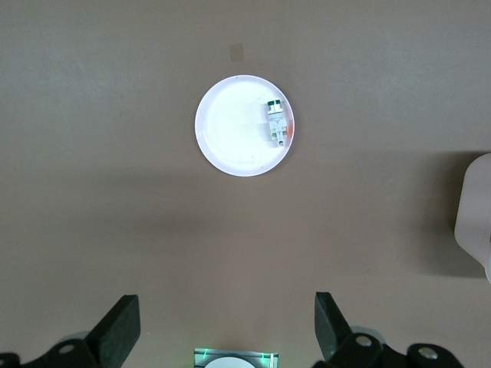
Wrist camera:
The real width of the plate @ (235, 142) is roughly 19 centimeters.
